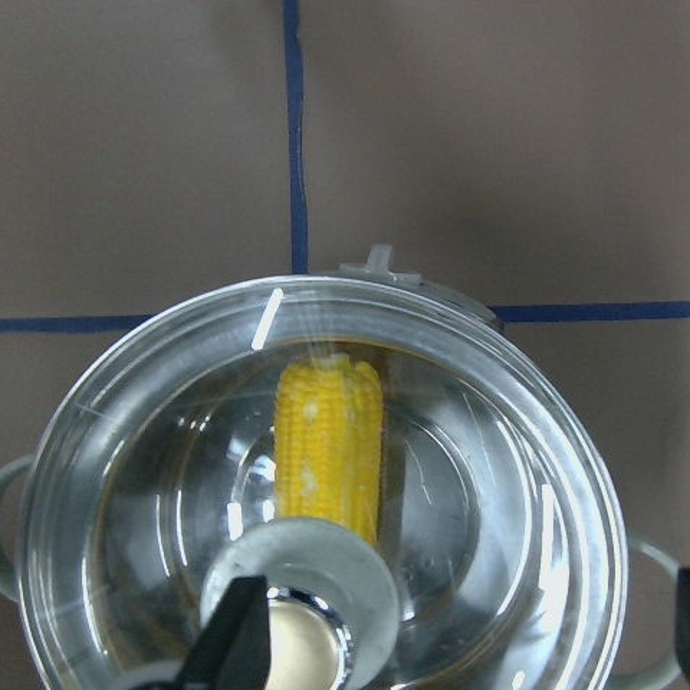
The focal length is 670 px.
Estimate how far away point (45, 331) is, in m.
0.41
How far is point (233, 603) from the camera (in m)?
0.13
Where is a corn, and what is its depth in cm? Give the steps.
Position in the image: (327, 398)
Opposite edges: (275, 449), (380, 449)
Span in the image = 380 - 275 = 105 px
Physical span ≈ 5.0 cm
Distance from the camera = focal length · physical span / span in the image = 670 · 5.0 / 105 = 31.9 cm
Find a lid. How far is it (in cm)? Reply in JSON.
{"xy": [488, 511], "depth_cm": 36.5}
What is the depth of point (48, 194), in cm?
40.3
